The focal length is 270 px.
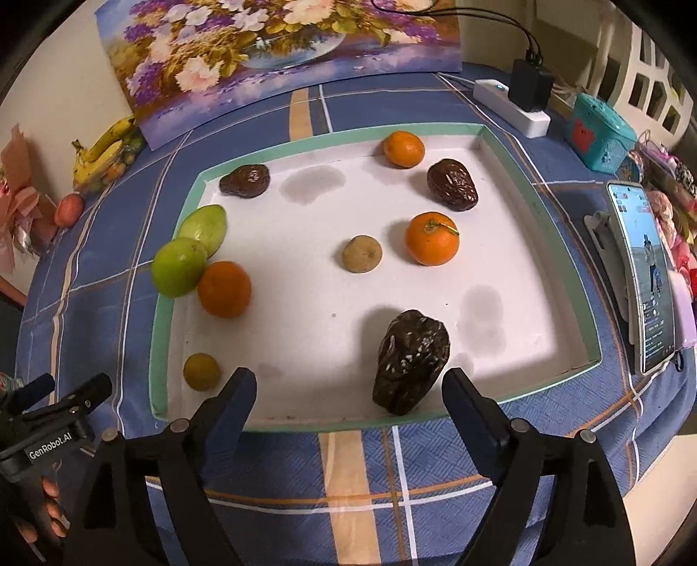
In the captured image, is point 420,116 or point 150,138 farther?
point 150,138

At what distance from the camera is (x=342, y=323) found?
168mm

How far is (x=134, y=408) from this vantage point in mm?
164

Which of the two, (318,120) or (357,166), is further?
(318,120)

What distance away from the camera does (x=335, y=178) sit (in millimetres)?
222

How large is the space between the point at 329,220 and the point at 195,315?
13.1cm

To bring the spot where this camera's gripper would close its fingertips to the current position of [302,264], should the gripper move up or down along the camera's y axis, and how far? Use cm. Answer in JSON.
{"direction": "up", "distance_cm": 6.1}

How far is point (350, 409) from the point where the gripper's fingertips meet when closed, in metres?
0.034

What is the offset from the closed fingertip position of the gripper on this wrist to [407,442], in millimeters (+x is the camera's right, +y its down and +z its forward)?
(33, 47, 7)

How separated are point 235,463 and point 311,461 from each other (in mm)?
53

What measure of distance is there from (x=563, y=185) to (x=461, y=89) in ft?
0.749

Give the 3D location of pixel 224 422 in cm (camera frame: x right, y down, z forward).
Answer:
(-4.1, 4.1, 7.6)

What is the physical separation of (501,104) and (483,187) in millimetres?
179

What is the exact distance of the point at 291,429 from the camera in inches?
4.84

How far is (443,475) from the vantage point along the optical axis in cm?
12.3

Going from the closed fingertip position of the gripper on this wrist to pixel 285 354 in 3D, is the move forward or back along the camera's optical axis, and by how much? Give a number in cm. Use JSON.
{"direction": "forward", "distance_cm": 3.7}

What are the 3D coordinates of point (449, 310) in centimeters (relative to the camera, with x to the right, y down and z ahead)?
(6.5, 0.7, 16.1)

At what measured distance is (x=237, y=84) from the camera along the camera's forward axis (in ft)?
0.989

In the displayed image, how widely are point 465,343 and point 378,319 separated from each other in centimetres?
5.7

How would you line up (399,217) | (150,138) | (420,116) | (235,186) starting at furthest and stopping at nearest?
(150,138) → (420,116) → (235,186) → (399,217)

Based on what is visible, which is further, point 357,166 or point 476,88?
point 476,88

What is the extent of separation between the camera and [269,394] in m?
0.158

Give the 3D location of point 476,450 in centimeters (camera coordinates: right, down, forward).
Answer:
(4.3, 5.1, 7.2)

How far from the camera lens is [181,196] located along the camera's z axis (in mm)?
256

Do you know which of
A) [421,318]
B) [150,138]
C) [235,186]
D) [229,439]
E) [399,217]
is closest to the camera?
[229,439]

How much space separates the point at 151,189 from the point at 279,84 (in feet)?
0.848

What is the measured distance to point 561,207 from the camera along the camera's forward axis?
0.181 m
